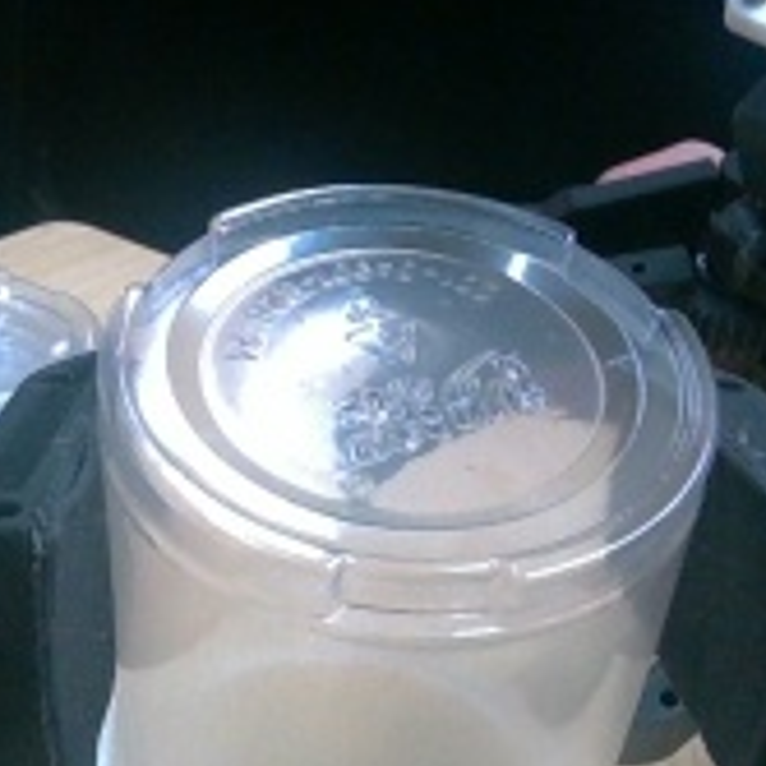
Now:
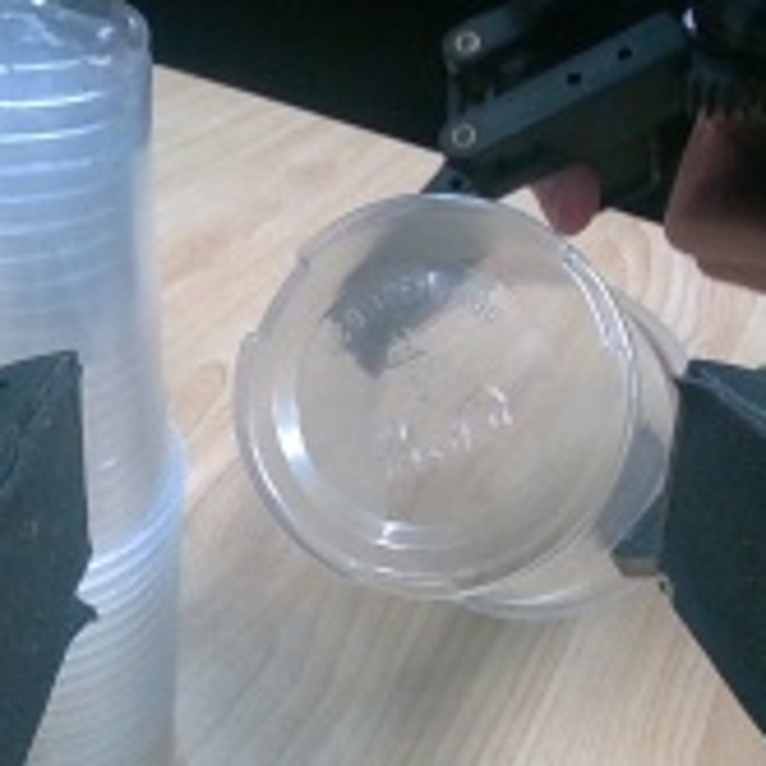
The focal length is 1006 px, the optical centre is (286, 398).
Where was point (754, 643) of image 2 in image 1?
on the gripper
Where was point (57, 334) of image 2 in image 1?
out of view
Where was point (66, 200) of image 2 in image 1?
hidden
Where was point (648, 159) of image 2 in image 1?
moved
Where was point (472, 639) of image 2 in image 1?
out of view
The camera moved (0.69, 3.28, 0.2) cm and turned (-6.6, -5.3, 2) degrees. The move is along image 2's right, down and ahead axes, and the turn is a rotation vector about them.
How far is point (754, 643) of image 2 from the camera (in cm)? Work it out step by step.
Same point in image 1: it moves with the camera, so can't triangulate
Depth by eye ≈ 8.6 cm
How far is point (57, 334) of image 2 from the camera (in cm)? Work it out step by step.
Same point in image 1: out of view, so can't triangulate
Depth by eye ≈ 17.2 cm
